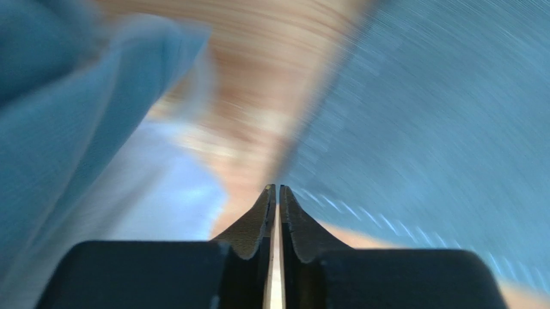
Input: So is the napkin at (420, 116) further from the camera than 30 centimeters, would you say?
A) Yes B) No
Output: B
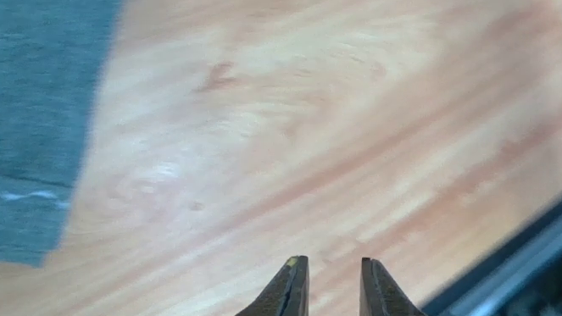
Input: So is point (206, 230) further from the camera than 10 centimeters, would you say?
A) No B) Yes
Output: B
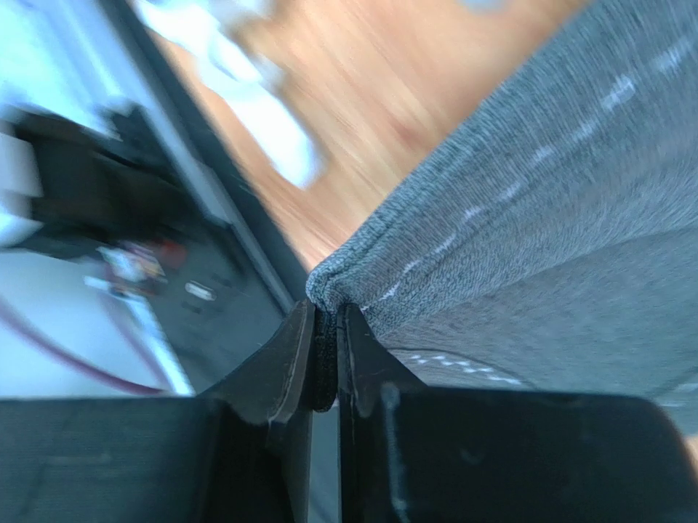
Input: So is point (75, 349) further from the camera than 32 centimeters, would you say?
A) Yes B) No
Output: A
